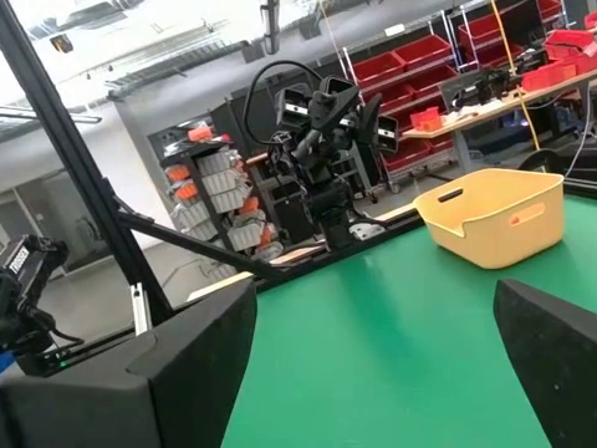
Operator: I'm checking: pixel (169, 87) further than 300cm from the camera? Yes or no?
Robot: Yes
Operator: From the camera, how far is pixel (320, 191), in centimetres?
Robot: 70.5cm
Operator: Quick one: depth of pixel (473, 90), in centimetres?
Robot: 261.9cm
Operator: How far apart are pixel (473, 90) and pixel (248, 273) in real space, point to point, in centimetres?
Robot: 242.7cm
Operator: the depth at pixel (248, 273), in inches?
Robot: 32.0in
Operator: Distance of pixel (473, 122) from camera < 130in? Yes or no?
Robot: Yes
